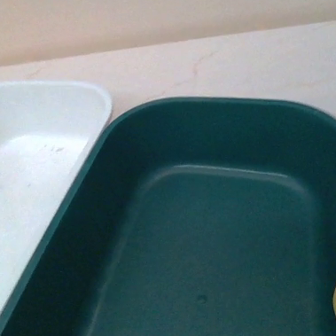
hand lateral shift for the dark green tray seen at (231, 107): Right 5 cm.
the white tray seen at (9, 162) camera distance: 34 cm.
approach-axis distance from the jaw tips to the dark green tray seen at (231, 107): 17 cm.
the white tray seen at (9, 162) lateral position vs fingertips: Left 15 cm.
